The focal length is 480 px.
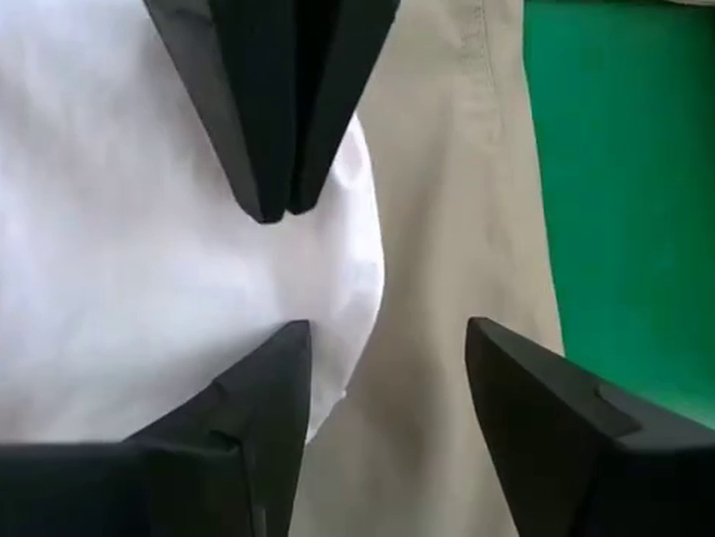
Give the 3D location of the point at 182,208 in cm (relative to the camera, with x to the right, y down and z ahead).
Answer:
(-3.5, -1.2, 9.5)

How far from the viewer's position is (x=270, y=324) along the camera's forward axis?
101 millimetres

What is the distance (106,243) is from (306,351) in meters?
0.042

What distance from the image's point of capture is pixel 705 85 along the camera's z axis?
0.333 m

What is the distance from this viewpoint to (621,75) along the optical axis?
1.000ft

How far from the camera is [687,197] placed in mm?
305

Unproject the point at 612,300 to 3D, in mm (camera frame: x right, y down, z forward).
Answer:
(137, 17, 262)

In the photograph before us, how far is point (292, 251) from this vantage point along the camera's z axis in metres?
0.104

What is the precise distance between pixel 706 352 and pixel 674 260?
0.056 meters

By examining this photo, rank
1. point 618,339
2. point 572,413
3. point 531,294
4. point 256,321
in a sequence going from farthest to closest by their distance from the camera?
point 618,339, point 531,294, point 256,321, point 572,413

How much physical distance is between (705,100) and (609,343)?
198 millimetres

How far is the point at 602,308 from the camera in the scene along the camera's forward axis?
0.258 meters

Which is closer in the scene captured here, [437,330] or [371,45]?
[371,45]

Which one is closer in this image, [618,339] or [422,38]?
[422,38]

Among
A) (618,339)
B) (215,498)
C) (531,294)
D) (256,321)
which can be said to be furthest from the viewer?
(618,339)

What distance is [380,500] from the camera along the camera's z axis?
0.108m

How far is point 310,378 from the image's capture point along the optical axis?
9.9 centimetres

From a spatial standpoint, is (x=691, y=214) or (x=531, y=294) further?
(x=691, y=214)

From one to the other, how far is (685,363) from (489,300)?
0.699 feet

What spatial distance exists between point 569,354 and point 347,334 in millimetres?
175

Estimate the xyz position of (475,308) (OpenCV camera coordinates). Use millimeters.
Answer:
(31, 10, 128)

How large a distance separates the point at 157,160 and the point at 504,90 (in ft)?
0.388

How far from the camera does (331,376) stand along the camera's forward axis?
107 millimetres
